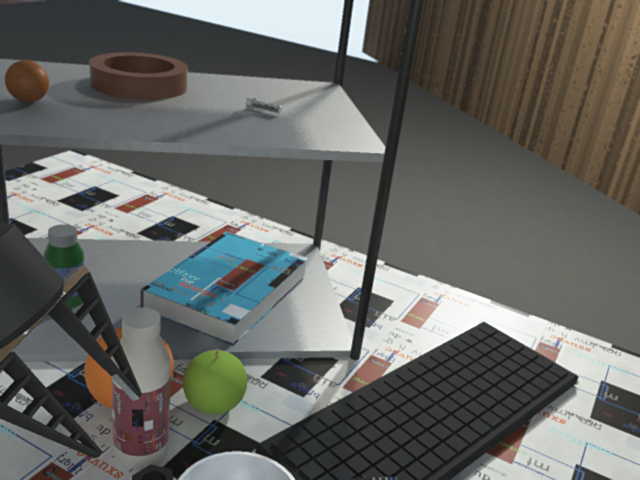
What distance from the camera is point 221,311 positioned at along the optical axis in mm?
755

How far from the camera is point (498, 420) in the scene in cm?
67.9

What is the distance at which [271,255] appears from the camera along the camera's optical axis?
88.2cm

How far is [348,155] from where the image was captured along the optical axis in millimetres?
655

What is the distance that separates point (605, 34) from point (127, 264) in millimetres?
2823

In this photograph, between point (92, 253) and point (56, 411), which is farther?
point (92, 253)

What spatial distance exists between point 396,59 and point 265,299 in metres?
4.26

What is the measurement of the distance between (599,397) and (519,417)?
0.420 ft

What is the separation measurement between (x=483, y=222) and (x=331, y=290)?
1920 mm

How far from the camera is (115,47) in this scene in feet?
14.73

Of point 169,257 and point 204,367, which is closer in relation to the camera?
point 204,367

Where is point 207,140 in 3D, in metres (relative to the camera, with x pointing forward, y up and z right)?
(0.634, 0.092, -0.104)

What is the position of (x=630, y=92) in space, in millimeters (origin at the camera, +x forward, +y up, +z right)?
(2952, 635, 1338)

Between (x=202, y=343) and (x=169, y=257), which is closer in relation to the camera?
(x=202, y=343)

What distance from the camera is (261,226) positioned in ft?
3.40

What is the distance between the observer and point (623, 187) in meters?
3.02

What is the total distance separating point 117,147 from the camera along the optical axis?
61.1 centimetres
